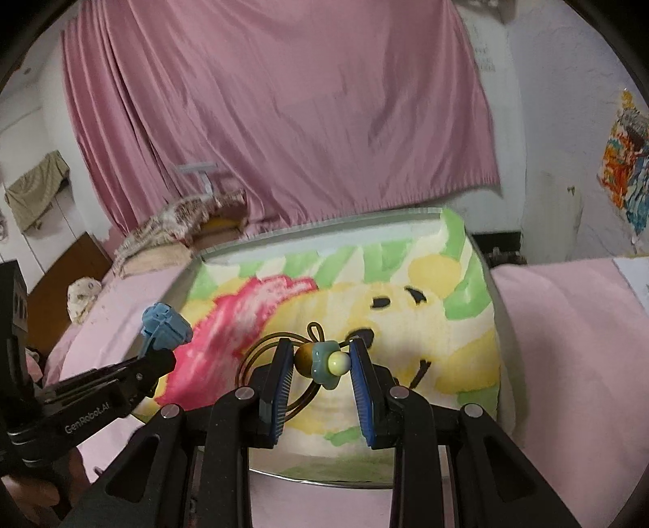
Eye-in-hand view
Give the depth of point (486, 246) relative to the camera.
1134 mm

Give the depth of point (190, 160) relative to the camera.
1088 mm

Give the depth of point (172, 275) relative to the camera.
870 mm

